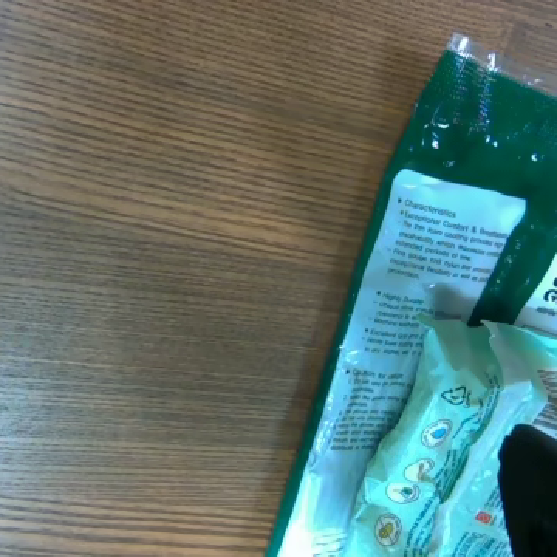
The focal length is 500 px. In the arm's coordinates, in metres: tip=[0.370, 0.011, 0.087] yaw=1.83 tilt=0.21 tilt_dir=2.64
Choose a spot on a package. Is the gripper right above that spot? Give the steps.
Package: at (543, 203)
Where the gripper would land: (197, 290)
Error right in the picture: about 0.128 m
Error up in the picture: about 0.032 m
Picture right, in the arm's axes = (cos(yaw), sin(yaw)) = (cos(1.83), sin(1.83)) = (-0.256, 0.967)
Picture up, in the arm's axes = (-sin(yaw), cos(yaw)) = (-0.967, -0.256)
Move = error right * picture right + error up * picture up = 0.128 * (-0.256, 0.967) + 0.032 * (-0.967, -0.256) = (-0.064, 0.116) m
New position = tip + move = (0.370, 0.011) + (-0.064, 0.116) = (0.306, 0.127) m
Length of the move = sqrt((-0.064)^2 + 0.116^2) = 0.132 m
Lined up (within 0.02 m)? 0.132 >= 0.02, so no
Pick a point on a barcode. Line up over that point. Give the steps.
Barcode: at (554, 418)
Where the gripper would land: (197, 290)
Error right in the picture: about 0.128 m
Error up in the picture: about -0.043 m
Picture right, in the arm's axes = (cos(yaw), sin(yaw)) = (cos(1.83), sin(1.83)) = (-0.256, 0.967)
Picture up, in the arm's axes = (-sin(yaw), cos(yaw)) = (-0.967, -0.256)
Move = error right * picture right + error up * picture up = 0.128 * (-0.256, 0.967) + (-0.043) * (-0.967, -0.256) = (0.009, 0.135) m
New position = tip + move = (0.370, 0.011) + (0.009, 0.135) = (0.379, 0.146) m
Length of the move = sqrt(0.009^2 + 0.135^2) = 0.135 m
Lined up before moving (within 0.02 m)? 0.135 >= 0.02, so no
